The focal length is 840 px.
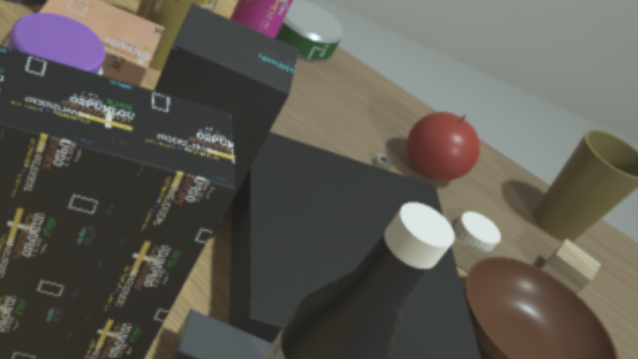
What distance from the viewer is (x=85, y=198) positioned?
40.8 centimetres

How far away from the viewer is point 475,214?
885 mm

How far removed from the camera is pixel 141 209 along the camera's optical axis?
1.367 ft

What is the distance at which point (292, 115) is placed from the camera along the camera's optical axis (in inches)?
35.35

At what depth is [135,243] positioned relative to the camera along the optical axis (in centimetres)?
43.2

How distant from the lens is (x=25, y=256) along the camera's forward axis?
431 mm

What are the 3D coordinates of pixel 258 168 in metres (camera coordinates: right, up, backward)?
(-0.053, 0.009, -0.734)

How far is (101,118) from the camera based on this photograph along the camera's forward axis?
40.6cm

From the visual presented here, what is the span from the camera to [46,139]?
381mm

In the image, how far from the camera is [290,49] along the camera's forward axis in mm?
664
